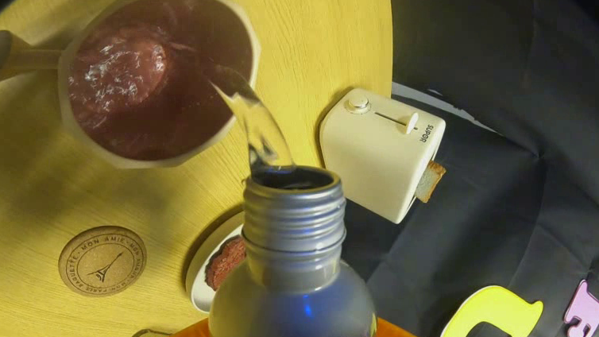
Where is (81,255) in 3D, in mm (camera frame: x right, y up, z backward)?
(-212, -82, -171)

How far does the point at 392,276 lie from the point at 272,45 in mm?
573

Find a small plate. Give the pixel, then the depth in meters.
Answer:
[202, 294], 0.315 meters

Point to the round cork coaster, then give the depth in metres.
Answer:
(102, 261), 0.194 metres

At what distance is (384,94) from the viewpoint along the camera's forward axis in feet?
1.844

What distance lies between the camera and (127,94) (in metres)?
0.157

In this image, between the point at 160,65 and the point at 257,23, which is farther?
the point at 257,23

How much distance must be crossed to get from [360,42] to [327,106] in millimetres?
148

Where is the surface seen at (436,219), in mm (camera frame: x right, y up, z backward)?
(353, -137, -592)

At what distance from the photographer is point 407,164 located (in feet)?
1.041

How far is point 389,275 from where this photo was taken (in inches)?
20.94

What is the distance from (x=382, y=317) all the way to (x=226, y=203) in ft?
1.527

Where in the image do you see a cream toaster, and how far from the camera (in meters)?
[379,151], 0.341 meters

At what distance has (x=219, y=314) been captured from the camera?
0.255ft

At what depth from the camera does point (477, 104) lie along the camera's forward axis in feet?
2.368

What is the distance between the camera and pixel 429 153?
1.037 ft

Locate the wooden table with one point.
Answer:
[20,178]

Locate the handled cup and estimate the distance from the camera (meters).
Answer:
[159,71], 0.167 meters

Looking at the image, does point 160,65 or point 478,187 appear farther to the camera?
point 478,187

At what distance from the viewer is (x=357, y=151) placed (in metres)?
0.364

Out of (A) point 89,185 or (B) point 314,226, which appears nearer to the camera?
(B) point 314,226

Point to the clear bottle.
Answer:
[293,314]

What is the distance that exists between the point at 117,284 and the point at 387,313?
1.780ft
